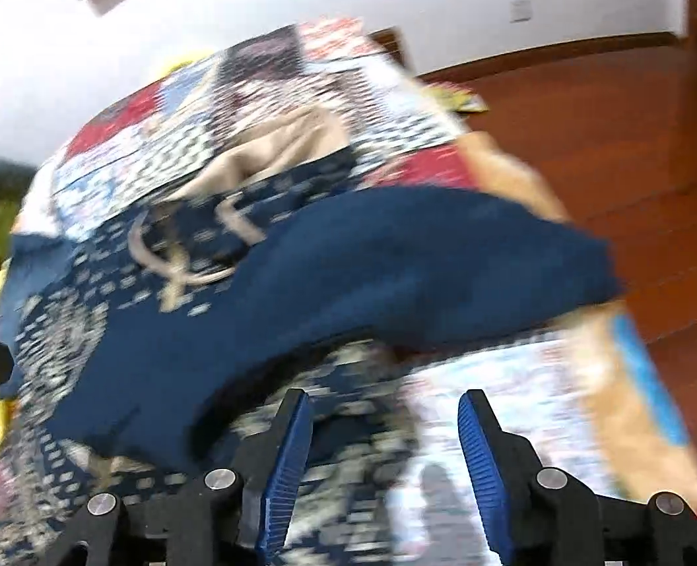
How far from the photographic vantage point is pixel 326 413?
0.622 ft

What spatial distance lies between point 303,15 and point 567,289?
137.7 centimetres

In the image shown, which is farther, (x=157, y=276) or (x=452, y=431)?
(x=157, y=276)

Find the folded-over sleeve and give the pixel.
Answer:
[427,268]

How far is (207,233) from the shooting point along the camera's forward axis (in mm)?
313

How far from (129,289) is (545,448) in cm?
36.5

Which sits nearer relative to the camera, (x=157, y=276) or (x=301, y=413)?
(x=301, y=413)

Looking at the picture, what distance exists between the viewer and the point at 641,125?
983mm

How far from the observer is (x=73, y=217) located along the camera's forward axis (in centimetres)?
60.5

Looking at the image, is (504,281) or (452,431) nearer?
(452,431)

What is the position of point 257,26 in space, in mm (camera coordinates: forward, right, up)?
(1194, -332, 896)

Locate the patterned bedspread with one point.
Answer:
[493,394]

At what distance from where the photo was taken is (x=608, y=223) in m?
0.834

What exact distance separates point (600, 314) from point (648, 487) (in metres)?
0.121

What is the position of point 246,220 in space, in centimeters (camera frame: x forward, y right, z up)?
(29.6, -7.7, 4.7)

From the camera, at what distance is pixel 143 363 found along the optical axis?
300 mm

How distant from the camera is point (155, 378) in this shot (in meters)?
0.284

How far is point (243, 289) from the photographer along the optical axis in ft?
0.892

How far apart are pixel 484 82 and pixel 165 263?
1451 millimetres
